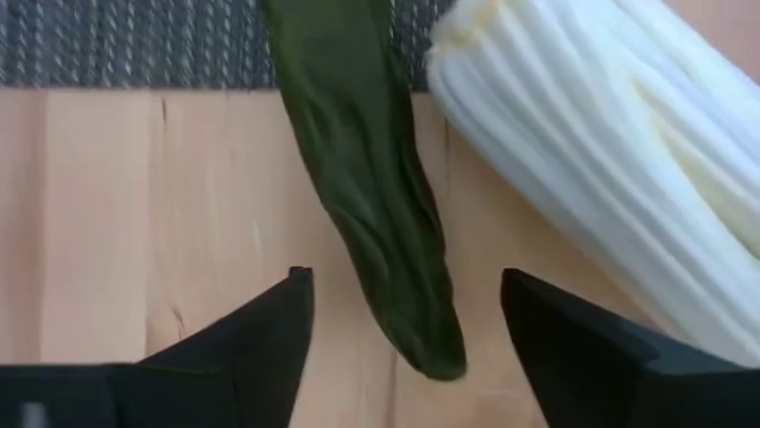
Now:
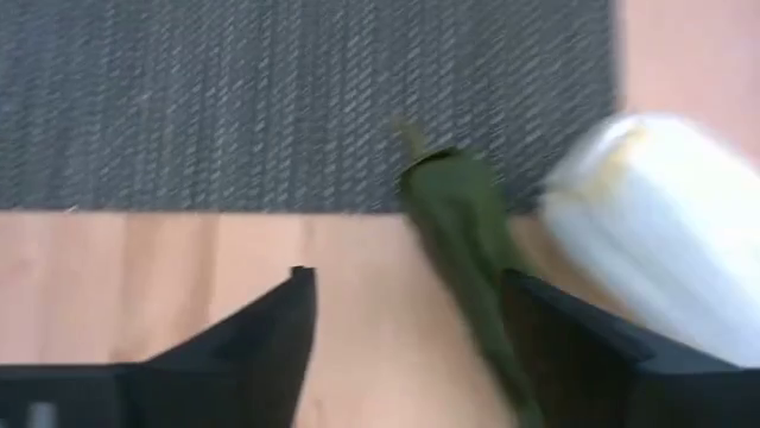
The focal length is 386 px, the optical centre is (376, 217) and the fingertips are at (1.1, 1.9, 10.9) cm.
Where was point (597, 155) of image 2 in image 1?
out of view
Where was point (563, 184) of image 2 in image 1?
[449, 27]
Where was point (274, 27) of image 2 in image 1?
out of view
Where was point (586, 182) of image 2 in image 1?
[472, 14]
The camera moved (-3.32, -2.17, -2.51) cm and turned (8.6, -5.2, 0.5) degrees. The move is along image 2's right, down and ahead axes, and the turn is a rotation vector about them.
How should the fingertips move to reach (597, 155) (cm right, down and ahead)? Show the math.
In image 1: out of view, so can't triangulate
Depth by eye ≈ 11.5 cm
Right of the camera = (x - centre x) * depth / focal length = (597 - 376) * 11.5 / 386 = 6.6 cm
Down from the camera = (y - centre y) * depth / focal length = (155 - 217) * 11.5 / 386 = -1.8 cm
From the fingertips = (right, down, depth) - fingertips = (6.6, -1.8, 11.5) - (1.1, 1.9, 10.9) = (5.5, -3.7, 0.6) cm
Between the fingers? no
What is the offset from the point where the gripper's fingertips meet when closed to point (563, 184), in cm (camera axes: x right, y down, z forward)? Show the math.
In image 1: (449, 27)
Lens distortion: small
Without the rotation = (449, 27) rotated by (-8.6, 5.2, -0.5) degrees = (479, 91)
Shift in y = 91 - 184 = -93 px
Pixels from centre = 91 - 217 = -126 px
Depth = (focal length * move down - pixels from centre * move ahead) / shift = (386 * (-2.17) - (-126) * (-2.51)) / (-93) = (-837.62 - 316.26) / (-93) = -1153.88 / (-93) = 12.4 cm
Right of the camera = (x - centre x) * depth / focal length = (563 - 376) * 12.4 / 386 = 6.0 cm
Down from the camera = (y - centre y) * depth / focal length = (184 - 217) * 12.4 / 386 = -1.1 cm
From the fingertips = (right, down, depth) - fingertips = (6.0, -1.1, 12.4) - (1.1, 1.9, 10.9) = (4.9, -3.0, 1.5) cm
Between the fingers? no
